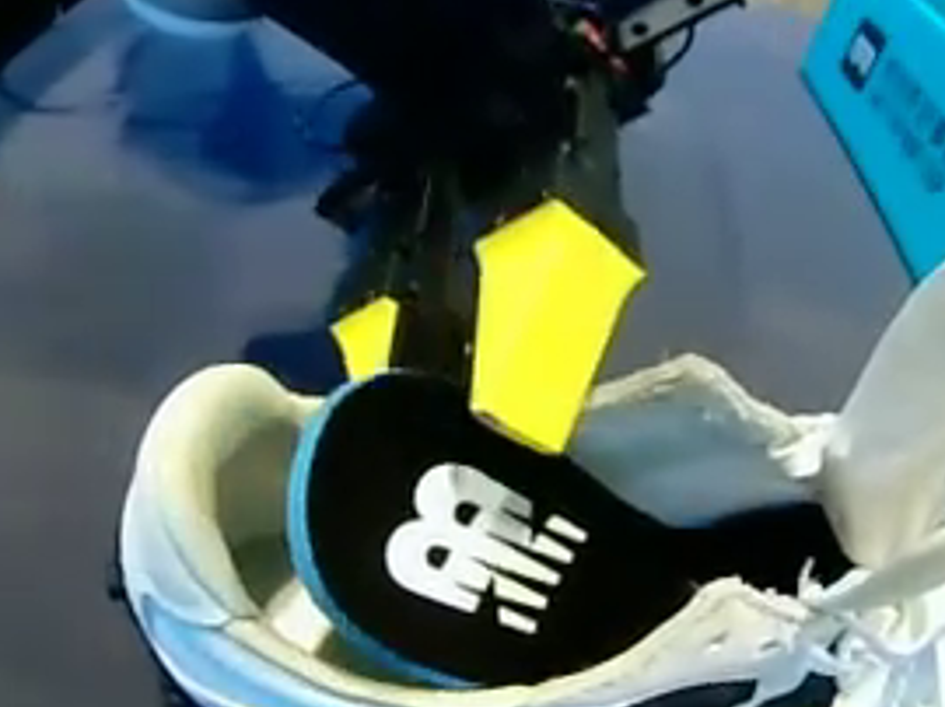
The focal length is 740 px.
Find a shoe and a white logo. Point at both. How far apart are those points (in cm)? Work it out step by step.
Shoe: at (855, 593), depth ≈ 13.1 cm
White logo: at (474, 547), depth ≈ 13.7 cm
Gap across the image ≈ 7.3 cm
Depth gap = 13.7 - 13.1 = 0.6 cm
Straight-line distance = √(gap across the image² + depth gap²) = √(7.3² + 0.6²) = 7.3 cm
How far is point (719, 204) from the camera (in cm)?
40.8
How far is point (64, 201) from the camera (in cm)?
30.5
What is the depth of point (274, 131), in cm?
36.6
